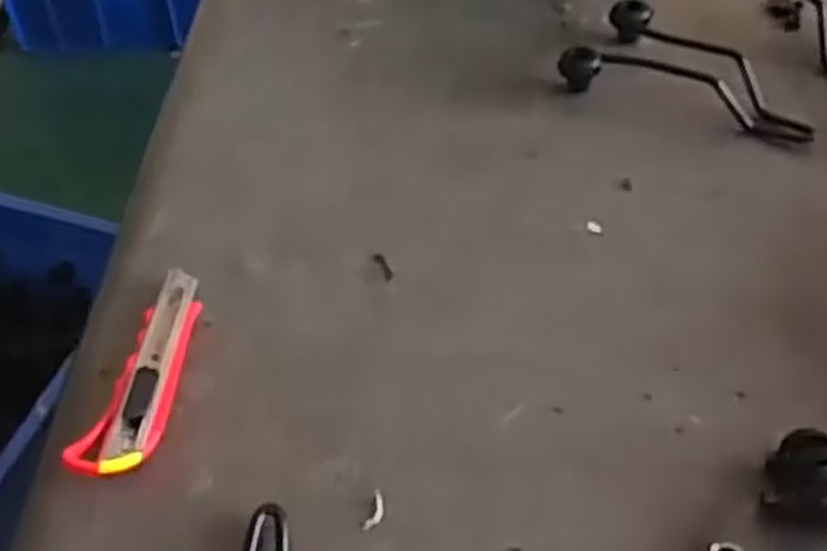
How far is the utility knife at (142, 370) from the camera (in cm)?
57.8
